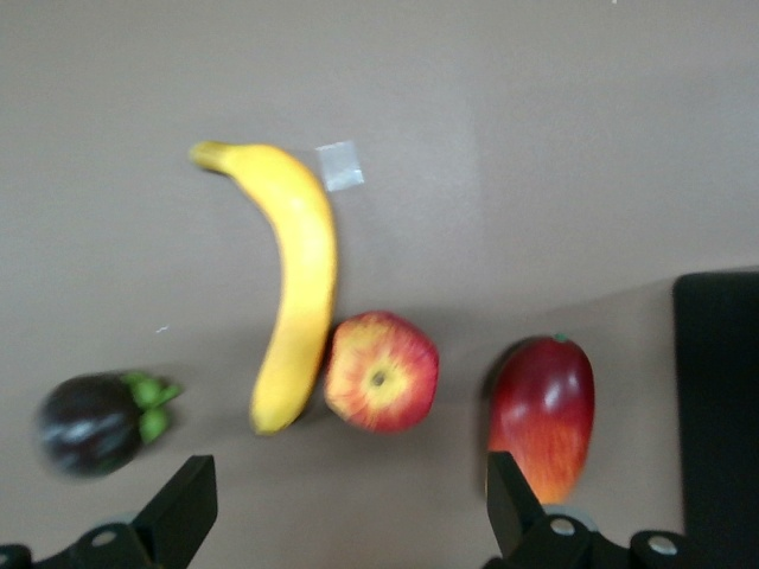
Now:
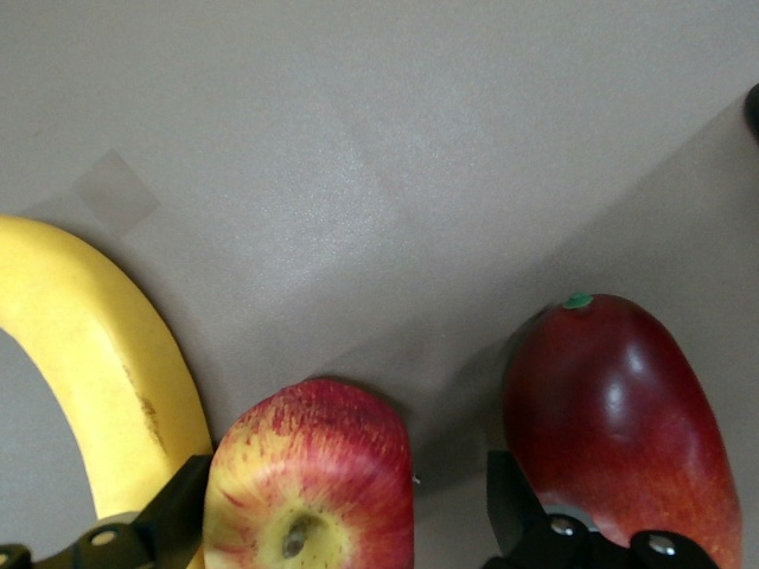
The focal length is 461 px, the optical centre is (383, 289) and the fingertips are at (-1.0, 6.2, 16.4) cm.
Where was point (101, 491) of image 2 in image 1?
[287, 321]
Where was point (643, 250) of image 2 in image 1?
[596, 329]
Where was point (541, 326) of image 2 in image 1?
[536, 341]
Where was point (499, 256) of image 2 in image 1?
[526, 298]
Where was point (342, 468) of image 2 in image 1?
[411, 347]
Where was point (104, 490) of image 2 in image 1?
[291, 320]
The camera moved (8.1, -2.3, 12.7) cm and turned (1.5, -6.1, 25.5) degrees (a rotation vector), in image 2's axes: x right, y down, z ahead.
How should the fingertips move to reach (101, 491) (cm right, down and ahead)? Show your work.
In image 1: (287, 321)
Lens distortion: small
Without the rotation = (287, 321) rotated by (-1.5, 6.1, -25.5) degrees = (361, 359)
Disparity in x = 361 - 101 = 260 px
Pixels from centre = 361 - 383 = -22 px
Depth = (focal length * move right - pixels from centre * move ahead) / disparity = (461 * 8.1 - (-22) * 12.7) / 260 = (3734.1 - (-279.4)) / 260 = 4013.5 / 260 = 15.4 cm
Right of the camera = (x - centre x) * depth / focal length = (101 - 383) * 15.4 / 461 = -9.4 cm
Down from the camera = (y - centre y) * depth / focal length = (491 - 289) * 15.4 / 461 = 6.7 cm
Offset = (right, down, depth) - fingertips = (-9.4, 6.7, 15.4) - (-1.0, 6.2, 16.4) = (-8.4, 0.5, -1.0) cm
Would the fingertips close on that exact spot? no
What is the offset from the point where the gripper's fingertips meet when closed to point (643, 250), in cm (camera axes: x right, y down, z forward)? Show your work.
In image 1: (596, 329)
Lens distortion: small
Without the rotation = (596, 329) rotated by (-1.5, 6.1, -25.5) degrees = (656, 231)
Disparity in y = 231 - 250 = -19 px
Pixels from centre = 231 - 289 = -58 px
Depth = (focal length * move down - pixels from centre * move ahead) / disparity = (461 * (-2.3) - (-58) * 12.7) / (-19) = (-1060.3 - (-736.6)) / (-19) = -323.7 / (-19) = 17.0 cm
Right of the camera = (x - centre x) * depth / focal length = (643 - 383) * 17.0 / 461 = 9.6 cm
Down from the camera = (y - centre y) * depth / focal length = (250 - 289) * 17.0 / 461 = -1.4 cm
Offset = (right, down, depth) - fingertips = (9.6, -1.4, 17.0) - (-1.0, 6.2, 16.4) = (10.6, -7.6, 0.6) cm
Would the fingertips close on that exact spot? no
